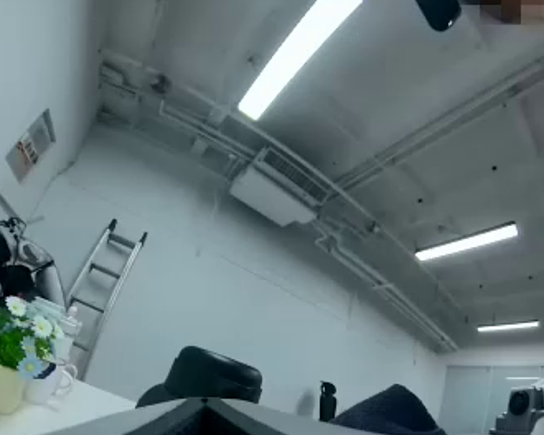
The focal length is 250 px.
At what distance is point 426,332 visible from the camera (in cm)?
508.3

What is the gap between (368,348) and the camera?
154.08 inches

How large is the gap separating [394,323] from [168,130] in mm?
5177

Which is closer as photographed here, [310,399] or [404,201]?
[310,399]

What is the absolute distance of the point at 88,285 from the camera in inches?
74.30

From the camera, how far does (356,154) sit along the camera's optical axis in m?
2.972

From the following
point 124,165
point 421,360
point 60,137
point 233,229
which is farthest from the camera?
point 421,360

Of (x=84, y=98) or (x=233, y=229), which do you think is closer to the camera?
(x=84, y=98)

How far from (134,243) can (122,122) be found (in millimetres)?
1669

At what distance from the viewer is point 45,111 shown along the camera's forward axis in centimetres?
150.5

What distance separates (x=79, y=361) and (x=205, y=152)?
2.941 meters

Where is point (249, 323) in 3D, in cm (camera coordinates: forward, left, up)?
(283.0, 23.2, -127.6)

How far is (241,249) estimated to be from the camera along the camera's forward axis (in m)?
3.184

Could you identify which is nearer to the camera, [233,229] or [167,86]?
[167,86]

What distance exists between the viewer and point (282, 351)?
2932 mm

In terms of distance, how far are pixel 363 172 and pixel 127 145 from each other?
2863 mm

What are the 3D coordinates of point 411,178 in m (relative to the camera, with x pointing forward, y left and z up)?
(3.130, -1.725, 0.521)

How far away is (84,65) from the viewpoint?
1792mm

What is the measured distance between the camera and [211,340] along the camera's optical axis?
2478mm

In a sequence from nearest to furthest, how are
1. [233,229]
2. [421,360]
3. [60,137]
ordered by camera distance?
[60,137] → [233,229] → [421,360]

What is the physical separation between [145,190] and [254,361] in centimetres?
246.4

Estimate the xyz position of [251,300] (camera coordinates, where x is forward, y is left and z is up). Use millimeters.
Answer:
(2969, 229, -1021)

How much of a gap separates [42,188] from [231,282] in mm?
2396
